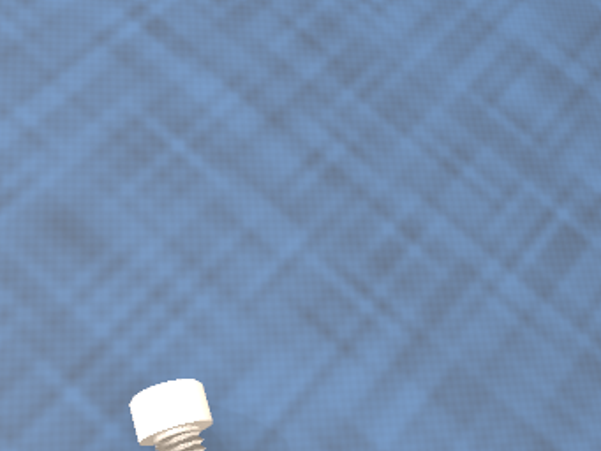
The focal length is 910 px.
depth of point x=571, y=335:
0.18 meters.
distance between point x=571, y=335 and point x=483, y=221:
0.03 meters.
camera depth of point x=129, y=22:
0.19 meters.
